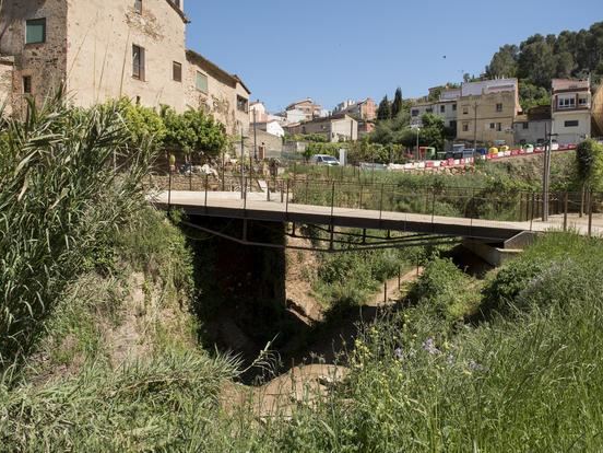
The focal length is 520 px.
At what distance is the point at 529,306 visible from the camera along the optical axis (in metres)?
7.87

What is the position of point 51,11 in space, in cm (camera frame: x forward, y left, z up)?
(2152, 1045, 899)

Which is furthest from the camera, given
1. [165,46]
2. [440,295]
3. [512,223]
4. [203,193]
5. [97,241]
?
[165,46]

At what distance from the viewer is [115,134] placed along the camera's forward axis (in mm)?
4297

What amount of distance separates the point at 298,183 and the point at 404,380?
23624 millimetres

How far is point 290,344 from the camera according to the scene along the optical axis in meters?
16.6

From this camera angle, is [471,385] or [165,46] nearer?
[471,385]

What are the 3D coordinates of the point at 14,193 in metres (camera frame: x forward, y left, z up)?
(3.83, 2.14, 0.25)

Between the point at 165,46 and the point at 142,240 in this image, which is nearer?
the point at 142,240

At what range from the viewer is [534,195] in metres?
18.9

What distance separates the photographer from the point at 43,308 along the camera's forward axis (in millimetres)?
4196

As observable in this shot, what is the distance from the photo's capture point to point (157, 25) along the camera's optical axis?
90.8 ft

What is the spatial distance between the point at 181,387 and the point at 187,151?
68.0 feet

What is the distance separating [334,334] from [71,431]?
524 inches

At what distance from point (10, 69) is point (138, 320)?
15.3 m

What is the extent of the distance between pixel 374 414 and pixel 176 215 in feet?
41.4

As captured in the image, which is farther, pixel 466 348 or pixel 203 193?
pixel 203 193

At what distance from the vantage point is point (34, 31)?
2189cm

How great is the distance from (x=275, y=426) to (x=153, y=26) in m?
27.3

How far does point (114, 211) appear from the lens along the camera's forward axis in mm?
4585

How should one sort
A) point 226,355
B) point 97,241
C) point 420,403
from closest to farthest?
point 420,403 → point 97,241 → point 226,355

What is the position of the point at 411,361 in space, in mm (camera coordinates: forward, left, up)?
(4489, -950, -1168)

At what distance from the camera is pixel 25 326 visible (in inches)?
166
